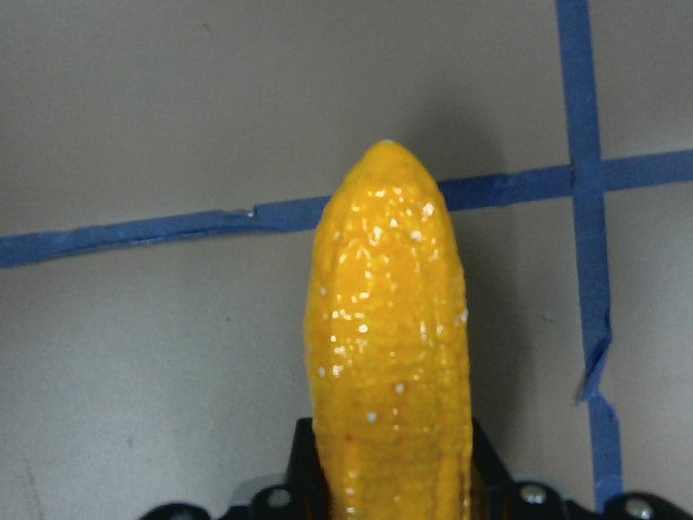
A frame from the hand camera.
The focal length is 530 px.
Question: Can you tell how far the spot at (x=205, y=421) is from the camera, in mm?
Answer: Roughly 174 mm.

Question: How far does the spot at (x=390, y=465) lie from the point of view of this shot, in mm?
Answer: It's about 128 mm away.

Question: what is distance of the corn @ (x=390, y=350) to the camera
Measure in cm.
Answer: That's 12.6 cm.

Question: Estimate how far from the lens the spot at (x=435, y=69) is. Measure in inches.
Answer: Somewhere near 6.5 in.

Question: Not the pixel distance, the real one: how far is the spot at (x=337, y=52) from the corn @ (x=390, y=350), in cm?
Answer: 9.4 cm or so.

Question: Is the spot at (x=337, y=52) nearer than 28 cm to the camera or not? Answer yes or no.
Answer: Yes.

